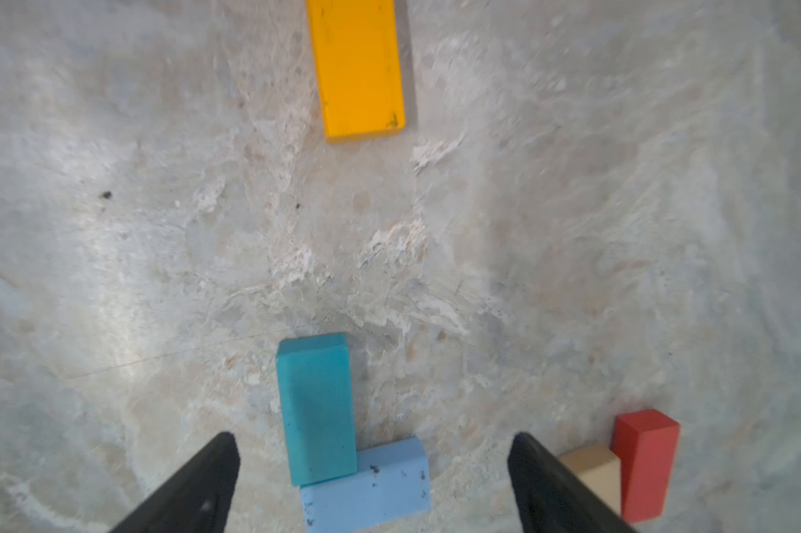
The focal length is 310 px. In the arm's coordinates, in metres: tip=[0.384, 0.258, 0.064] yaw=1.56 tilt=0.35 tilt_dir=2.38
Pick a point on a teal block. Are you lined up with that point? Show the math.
Teal block: at (314, 408)
Spot straight below the gripper: (354, 372)
Error right in the picture ≈ -0.018 m
Error up in the picture ≈ -0.006 m
Picture right, in the arm's axes = (cos(yaw), sin(yaw)) = (cos(1.56), sin(1.56)) = (0.011, 1.000)
Picture up, in the arm's axes = (-sin(yaw), cos(yaw)) = (-1.000, 0.011)
Move = error right · picture right + error up · picture up = -0.018 · (0.011, 1.000) + (-0.006) · (-1.000, 0.011) = (0.006, -0.018) m
Goal = tip + move = (0.384, 0.258) + (0.006, -0.018) = (0.390, 0.240) m
Distance to move = √(0.006² + (-0.018)²) = 0.019 m
Lined up (within 0.02 m)? 0.019 < 0.02, so yes
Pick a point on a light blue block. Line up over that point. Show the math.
Light blue block: at (369, 491)
Spot straight below the gripper: (354, 372)
Error right in the picture ≈ 0.005 m
Error up in the picture ≈ -0.049 m
Picture right, in the arm's axes = (cos(yaw), sin(yaw)) = (cos(1.56), sin(1.56)) = (0.011, 1.000)
Picture up, in the arm's axes = (-sin(yaw), cos(yaw)) = (-1.000, 0.011)
Move = error right · picture right + error up · picture up = 0.005 · (0.011, 1.000) + (-0.049) · (-1.000, 0.011) = (0.049, 0.004) m
Goal = tip + move = (0.384, 0.258) + (0.049, 0.004) = (0.433, 0.262) m
Distance to move = √(0.049² + 0.004²) = 0.049 m
Lined up to begin with (within 0.02 m)? 0.049 ≥ 0.02, so no
